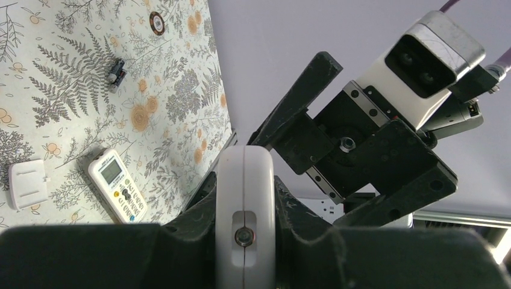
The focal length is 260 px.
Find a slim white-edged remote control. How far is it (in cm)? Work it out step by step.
Location: (109, 174)
Endpoints: (104, 196), (131, 178)
Apparent size = √((131 - 104)² + (196 - 178)²) = 32 px
Real size ≈ 4.6 cm
Depth = focal length × real size / apparent size = 260 × 4.6 / 32 = 37.4 cm
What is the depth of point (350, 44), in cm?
65.9
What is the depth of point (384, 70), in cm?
19.0
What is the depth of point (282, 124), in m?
0.194
